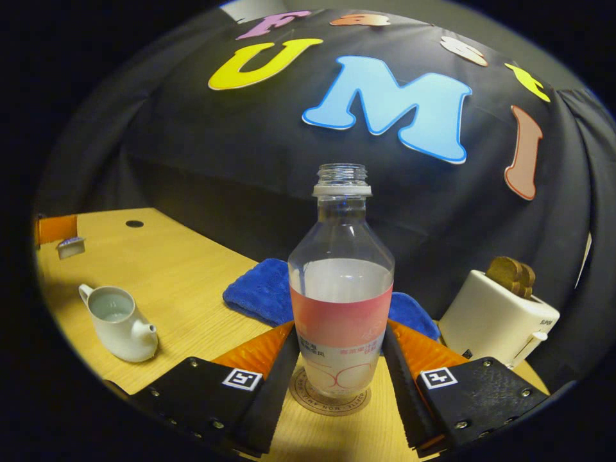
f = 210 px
Taking 60 centimeters as the threshold, is the point at (409,212) beyond it from the camera? (yes/no) no
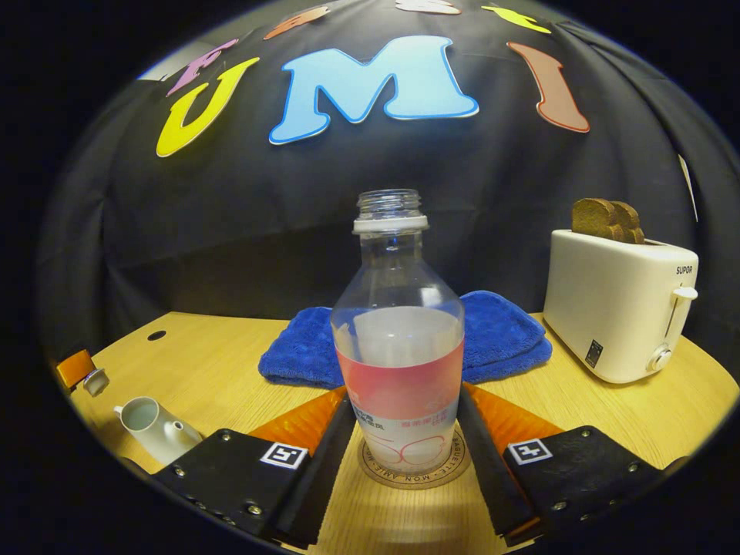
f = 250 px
Taking 4.5 centimeters as the threshold, is the point at (257,435) beyond it from the camera? (yes/no) yes
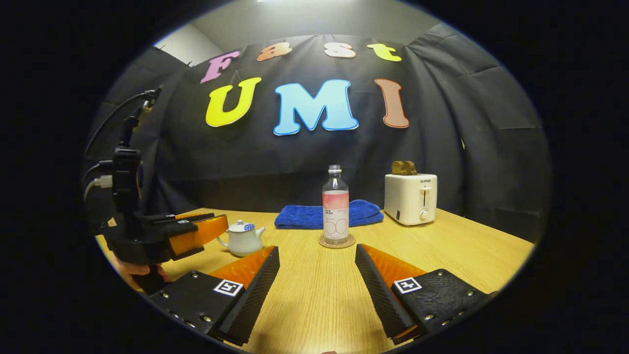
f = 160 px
Taking 20 centimeters as the threshold, is the point at (330,205) beyond it from the camera? (yes/no) yes
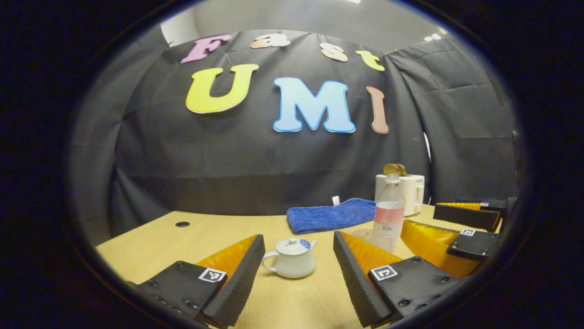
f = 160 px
Taking 100 centimeters as the threshold, is the point at (295,83) beyond it from the camera? (yes/no) no
